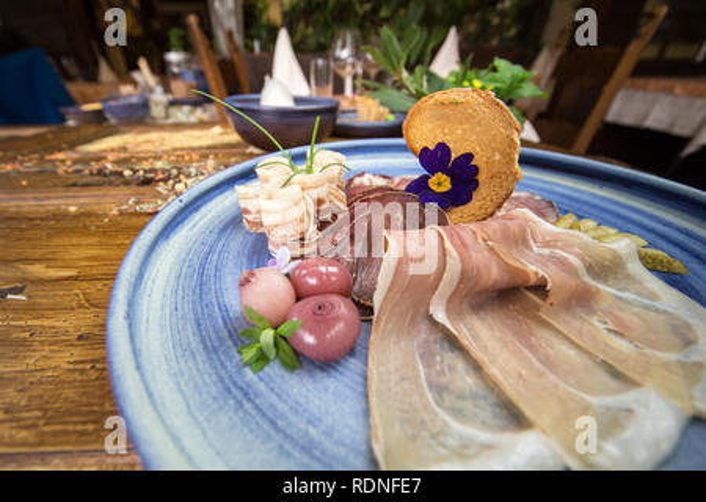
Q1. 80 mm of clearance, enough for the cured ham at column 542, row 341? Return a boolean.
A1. false

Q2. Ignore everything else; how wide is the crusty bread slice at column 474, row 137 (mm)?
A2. around 66 mm

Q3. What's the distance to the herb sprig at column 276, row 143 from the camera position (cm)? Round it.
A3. around 20 cm

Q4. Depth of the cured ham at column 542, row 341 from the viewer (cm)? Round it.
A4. around 15 cm

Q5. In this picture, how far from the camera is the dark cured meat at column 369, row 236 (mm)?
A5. around 181 mm

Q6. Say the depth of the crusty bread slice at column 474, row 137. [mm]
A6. around 209 mm

